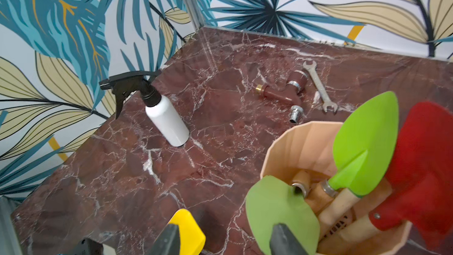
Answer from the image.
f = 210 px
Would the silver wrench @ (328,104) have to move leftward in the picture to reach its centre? Yes
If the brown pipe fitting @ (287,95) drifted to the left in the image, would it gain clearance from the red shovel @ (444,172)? Yes
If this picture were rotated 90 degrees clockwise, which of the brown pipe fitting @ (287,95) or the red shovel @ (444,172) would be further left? The red shovel
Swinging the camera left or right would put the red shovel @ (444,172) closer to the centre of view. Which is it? Right
